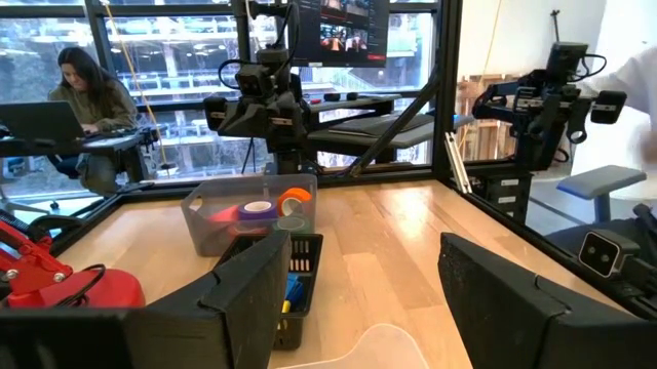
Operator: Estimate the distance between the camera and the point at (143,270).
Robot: 18.2 inches
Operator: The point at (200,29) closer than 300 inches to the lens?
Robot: yes
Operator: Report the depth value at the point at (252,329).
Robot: 2.8 inches
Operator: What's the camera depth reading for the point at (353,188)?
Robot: 30.1 inches
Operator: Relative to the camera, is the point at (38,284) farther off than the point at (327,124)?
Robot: no
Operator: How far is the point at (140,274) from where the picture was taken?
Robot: 17.8 inches
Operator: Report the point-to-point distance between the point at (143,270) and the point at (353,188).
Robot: 17.7 inches
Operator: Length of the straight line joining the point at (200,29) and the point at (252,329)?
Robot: 145.6 inches
